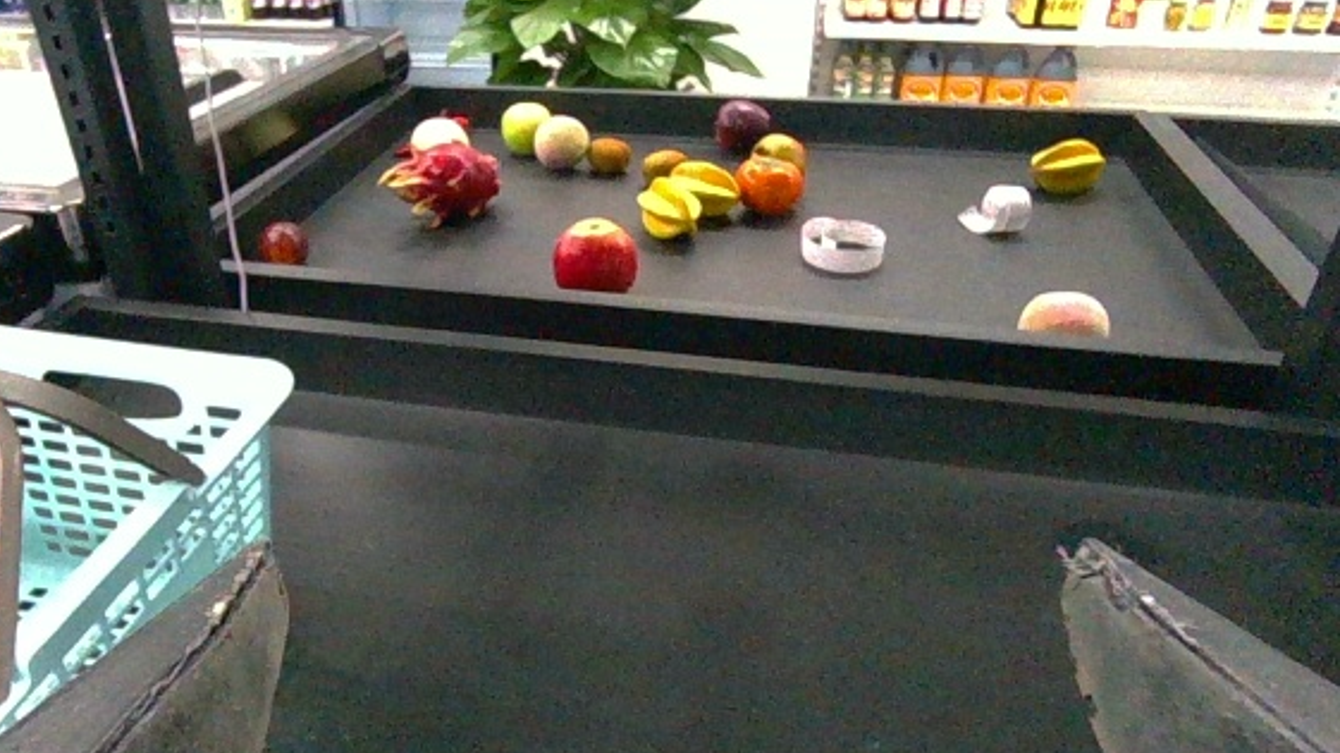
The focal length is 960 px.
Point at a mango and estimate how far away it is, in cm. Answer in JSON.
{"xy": [1066, 311], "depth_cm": 87.6}
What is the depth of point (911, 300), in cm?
101.3
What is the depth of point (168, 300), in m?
0.965
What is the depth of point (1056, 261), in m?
1.068
